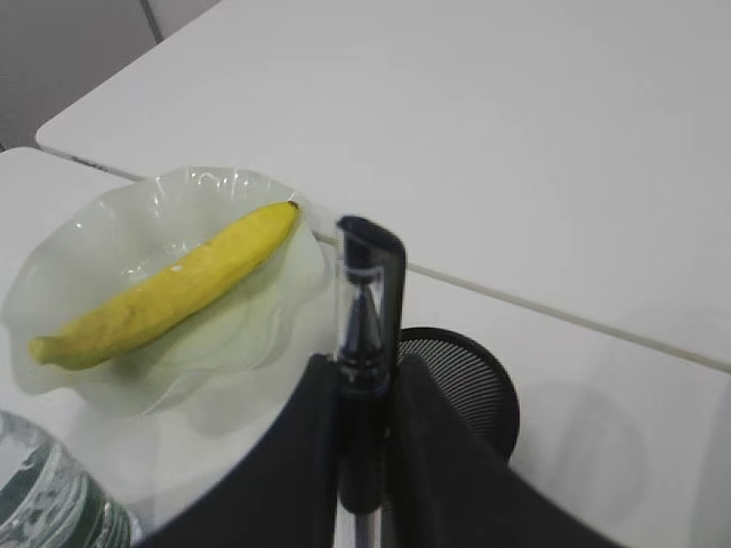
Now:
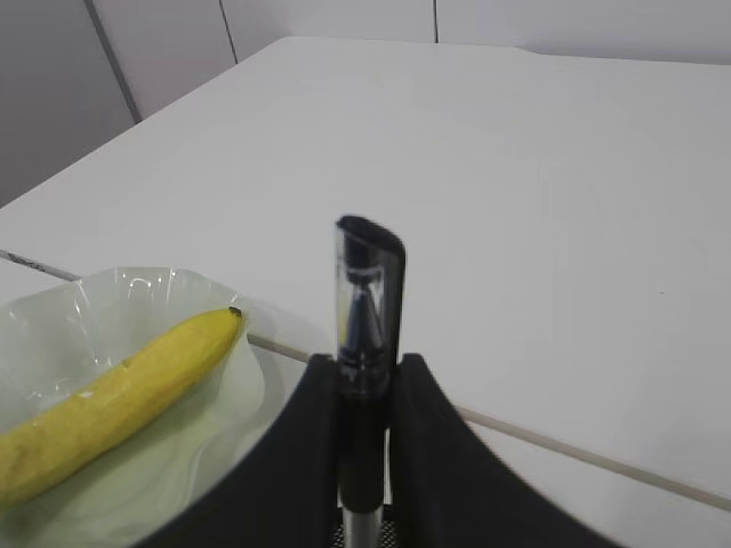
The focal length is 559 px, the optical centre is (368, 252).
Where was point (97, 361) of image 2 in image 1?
[175, 244]
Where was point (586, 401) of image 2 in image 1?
[584, 282]
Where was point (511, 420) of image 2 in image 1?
[521, 296]
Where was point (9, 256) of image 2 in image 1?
[73, 158]
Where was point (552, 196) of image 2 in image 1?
[568, 112]
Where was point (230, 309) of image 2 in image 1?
[289, 203]
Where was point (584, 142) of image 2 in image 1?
[602, 60]
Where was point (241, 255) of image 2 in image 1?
[286, 160]
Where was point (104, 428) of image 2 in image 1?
[193, 294]
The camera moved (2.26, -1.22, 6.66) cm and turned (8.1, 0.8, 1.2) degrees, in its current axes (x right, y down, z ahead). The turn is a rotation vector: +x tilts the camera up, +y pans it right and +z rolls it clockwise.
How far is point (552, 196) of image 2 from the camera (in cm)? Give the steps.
Same point in image 1: (568, 112)
Lens distortion: small
Corrected for the turn = (568, 112) rotated by (-8.1, -0.8, -1.2) degrees = (552, 190)
Parallax in y = 190 - 196 = -6 px, too small to triangulate
Depth ≈ 49.2 cm
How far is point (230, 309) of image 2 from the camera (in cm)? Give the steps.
Same point in image 1: (289, 203)
Lens distortion: small
Corrected for the turn = (289, 203) rotated by (-8.1, -0.8, -1.2) degrees = (281, 284)
Parallax in x = 281 - 230 = 51 px
Pixels from centre = 281 - 368 = -87 px
Depth = (focal length × move right - pixels from centre × move ahead) / parallax = (559 × 2.26 - (-87) × 6.66) / 51 = (1263.34 - (-579.42)) / 51 = 1842.76 / 51 = 36.1 cm
